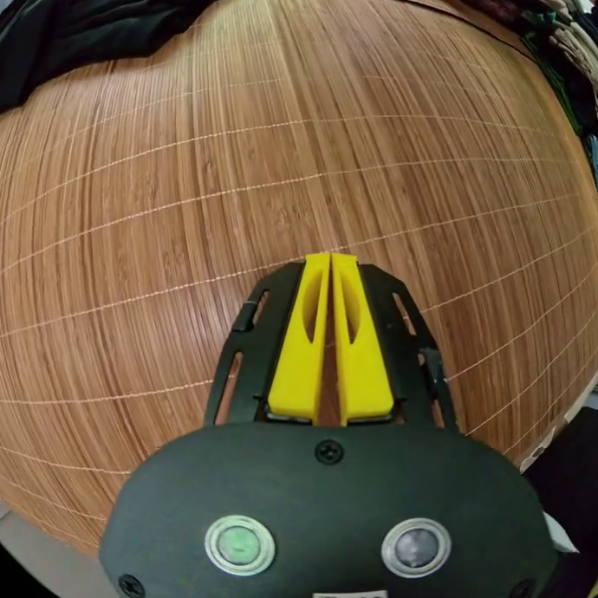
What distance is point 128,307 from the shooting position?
0.523 ft

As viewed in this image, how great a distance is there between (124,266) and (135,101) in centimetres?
16.1

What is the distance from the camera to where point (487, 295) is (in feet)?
0.622

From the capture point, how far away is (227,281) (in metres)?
0.168

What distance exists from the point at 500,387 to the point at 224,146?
344 millimetres

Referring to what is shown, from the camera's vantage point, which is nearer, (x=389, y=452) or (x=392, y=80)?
(x=389, y=452)

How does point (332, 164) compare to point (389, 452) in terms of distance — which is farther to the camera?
point (332, 164)

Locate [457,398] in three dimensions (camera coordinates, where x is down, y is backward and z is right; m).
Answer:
(0.096, -0.185, 0.139)

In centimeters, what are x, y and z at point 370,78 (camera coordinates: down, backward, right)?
(-22.5, -17.7, 6.9)

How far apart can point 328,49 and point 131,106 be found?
214mm

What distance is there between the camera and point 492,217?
191mm

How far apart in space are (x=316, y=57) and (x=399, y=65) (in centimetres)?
10.3

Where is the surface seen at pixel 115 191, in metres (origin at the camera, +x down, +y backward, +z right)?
(-0.080, -0.156, -0.154)

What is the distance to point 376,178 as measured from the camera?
7.03 inches

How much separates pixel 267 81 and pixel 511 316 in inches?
13.39

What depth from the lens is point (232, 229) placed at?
0.168m

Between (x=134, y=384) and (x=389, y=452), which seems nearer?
(x=389, y=452)

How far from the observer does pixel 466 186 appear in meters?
0.188

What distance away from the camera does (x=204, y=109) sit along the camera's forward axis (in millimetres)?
163

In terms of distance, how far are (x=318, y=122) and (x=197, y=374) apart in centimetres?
22.2

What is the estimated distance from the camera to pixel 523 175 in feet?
0.651
